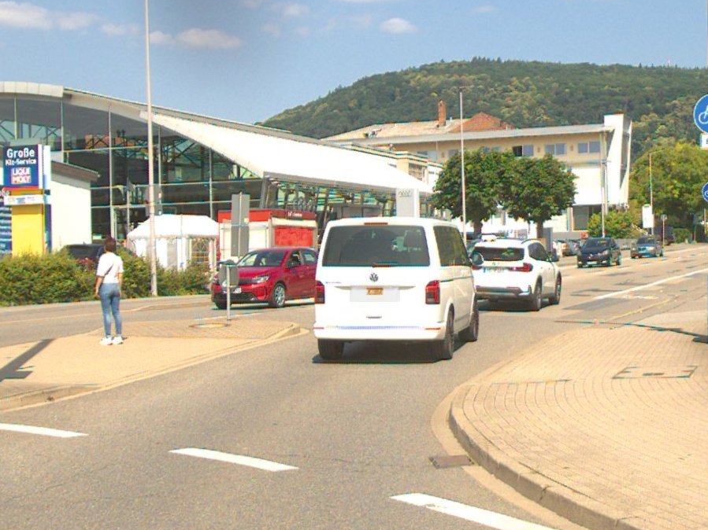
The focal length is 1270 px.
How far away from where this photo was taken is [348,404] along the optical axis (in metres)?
13.6

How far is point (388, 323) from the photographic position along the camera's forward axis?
17172 millimetres

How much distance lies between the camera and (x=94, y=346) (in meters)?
21.2

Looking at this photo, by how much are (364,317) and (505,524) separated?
995 cm

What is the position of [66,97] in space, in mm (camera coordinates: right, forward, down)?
(-15291, 68895, -8546)

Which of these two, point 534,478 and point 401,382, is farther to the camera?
point 401,382

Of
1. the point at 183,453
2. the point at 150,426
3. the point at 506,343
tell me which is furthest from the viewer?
the point at 506,343

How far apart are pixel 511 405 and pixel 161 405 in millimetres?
4177

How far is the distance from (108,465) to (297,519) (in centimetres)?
272

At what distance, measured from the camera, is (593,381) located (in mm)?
13905

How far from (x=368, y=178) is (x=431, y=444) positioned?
225 feet

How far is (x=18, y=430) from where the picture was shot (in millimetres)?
12290

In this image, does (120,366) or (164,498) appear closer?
(164,498)

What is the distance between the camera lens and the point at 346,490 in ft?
28.1

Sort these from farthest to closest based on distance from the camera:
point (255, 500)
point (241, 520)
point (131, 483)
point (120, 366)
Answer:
point (120, 366), point (131, 483), point (255, 500), point (241, 520)

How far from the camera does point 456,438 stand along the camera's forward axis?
1081 cm

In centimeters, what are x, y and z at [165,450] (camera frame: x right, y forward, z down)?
(-155, 1065, 145)

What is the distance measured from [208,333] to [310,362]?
15.0 ft

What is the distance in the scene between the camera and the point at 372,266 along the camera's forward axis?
17242mm

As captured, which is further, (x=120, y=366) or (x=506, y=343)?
(x=506, y=343)

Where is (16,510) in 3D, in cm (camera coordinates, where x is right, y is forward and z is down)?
(-209, 811, 146)

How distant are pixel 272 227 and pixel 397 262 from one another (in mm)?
34827

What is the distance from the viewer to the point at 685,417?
35.4 feet
